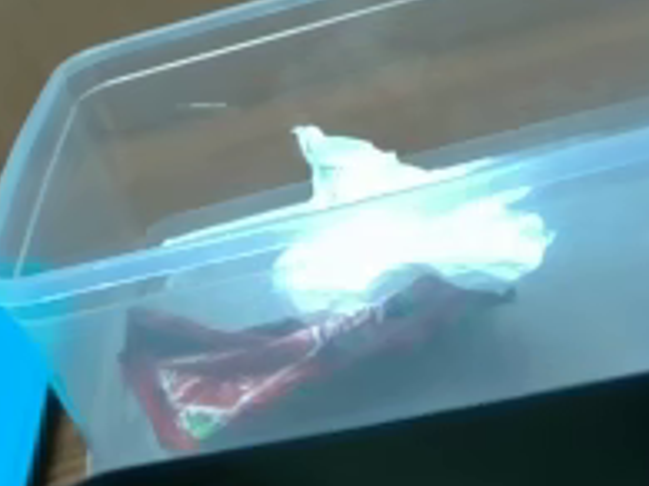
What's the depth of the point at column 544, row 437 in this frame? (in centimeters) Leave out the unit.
31.3

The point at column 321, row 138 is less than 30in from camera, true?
Yes

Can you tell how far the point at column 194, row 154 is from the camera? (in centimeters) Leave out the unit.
47.8

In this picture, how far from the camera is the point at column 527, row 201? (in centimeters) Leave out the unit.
29.8

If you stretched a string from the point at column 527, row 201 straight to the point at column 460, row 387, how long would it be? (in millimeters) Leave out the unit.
64

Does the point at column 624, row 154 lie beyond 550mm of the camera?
No

